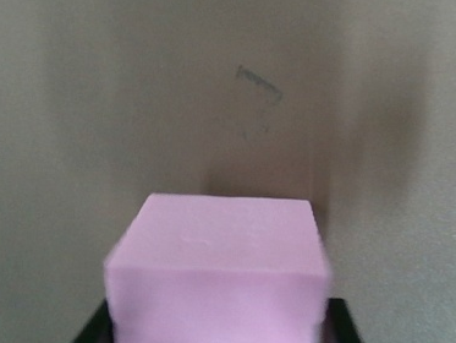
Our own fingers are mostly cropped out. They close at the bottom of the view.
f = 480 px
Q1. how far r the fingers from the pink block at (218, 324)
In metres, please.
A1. It's 0.036m.

